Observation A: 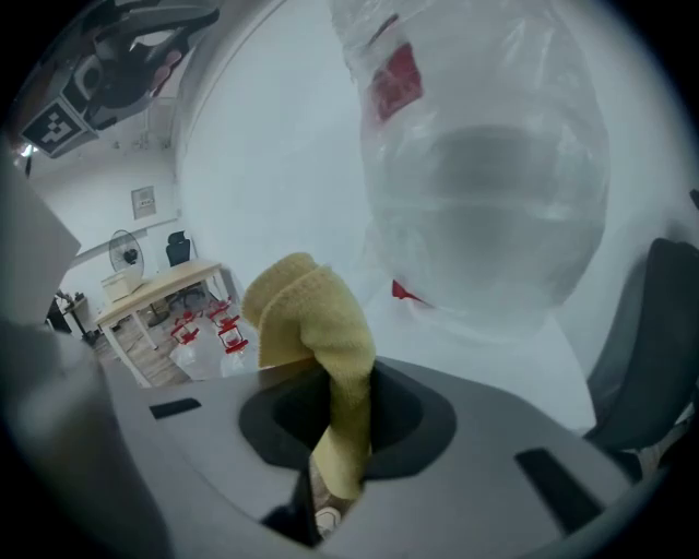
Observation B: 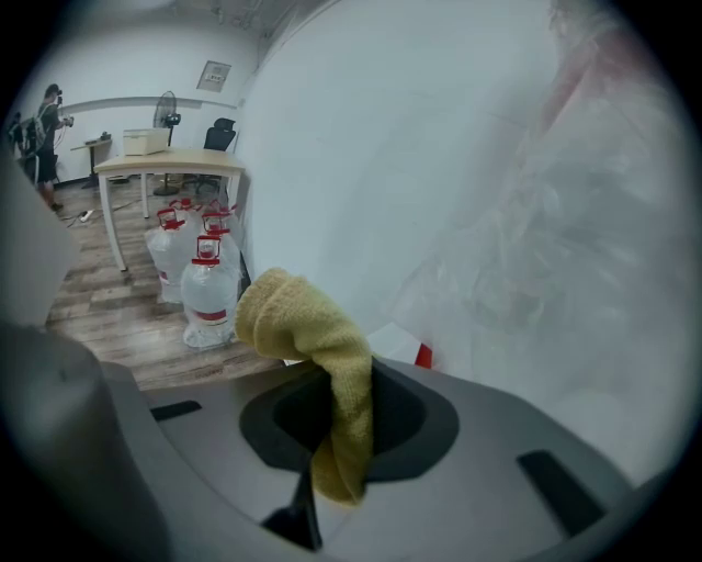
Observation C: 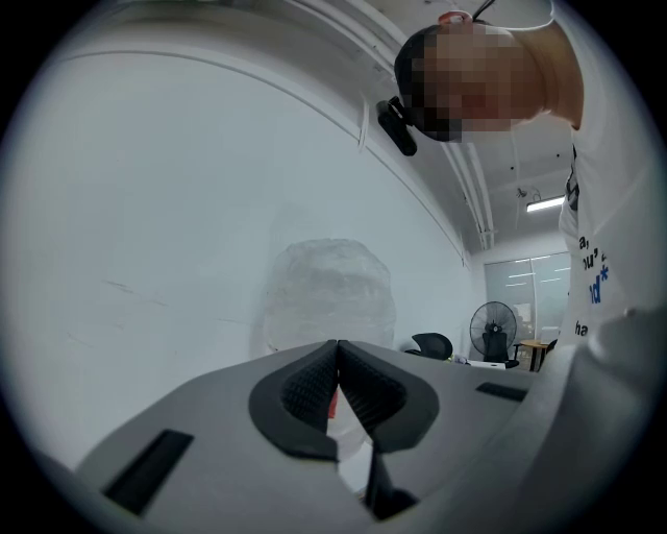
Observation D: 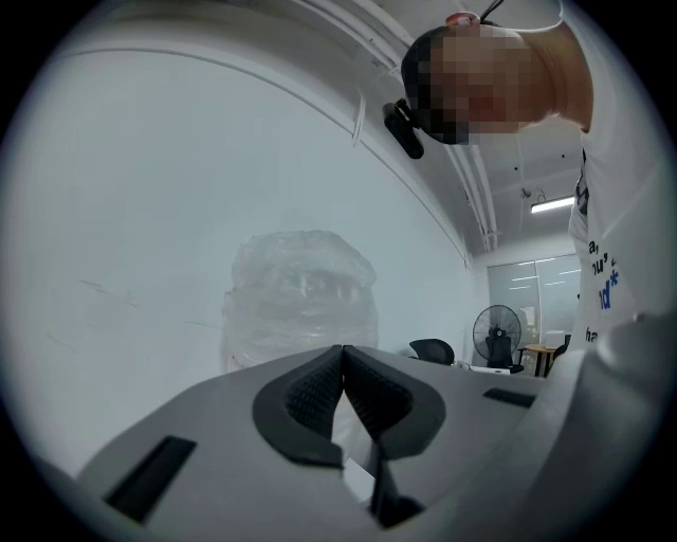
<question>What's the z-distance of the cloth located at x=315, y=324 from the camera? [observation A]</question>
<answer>Approximately 83 millimetres.</answer>
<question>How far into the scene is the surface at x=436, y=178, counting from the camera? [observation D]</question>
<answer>About 1675 millimetres from the camera.</answer>
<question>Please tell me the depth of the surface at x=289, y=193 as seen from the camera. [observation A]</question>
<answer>I'd estimate 477 millimetres.</answer>
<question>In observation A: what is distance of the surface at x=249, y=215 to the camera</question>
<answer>Close to 664 millimetres.</answer>
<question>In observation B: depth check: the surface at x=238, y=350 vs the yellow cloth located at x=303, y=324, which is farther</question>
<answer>The surface at x=238, y=350 is farther.</answer>
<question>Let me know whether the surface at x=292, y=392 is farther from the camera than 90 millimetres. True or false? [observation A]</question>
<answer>False.</answer>
